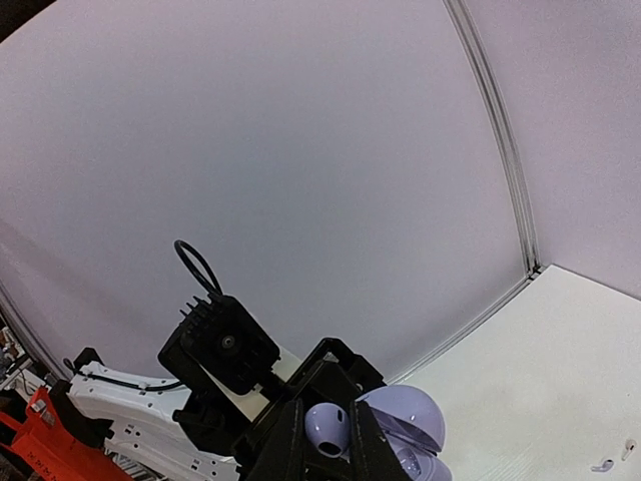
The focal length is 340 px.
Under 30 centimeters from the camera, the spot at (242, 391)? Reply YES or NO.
YES.

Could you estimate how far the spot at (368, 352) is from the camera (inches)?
26.5 inches.

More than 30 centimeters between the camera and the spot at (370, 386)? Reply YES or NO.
NO.

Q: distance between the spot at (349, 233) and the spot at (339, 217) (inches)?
1.4 inches.

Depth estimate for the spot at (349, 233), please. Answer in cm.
60.1 centimeters.

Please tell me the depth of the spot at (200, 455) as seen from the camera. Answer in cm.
39.2 centimeters.

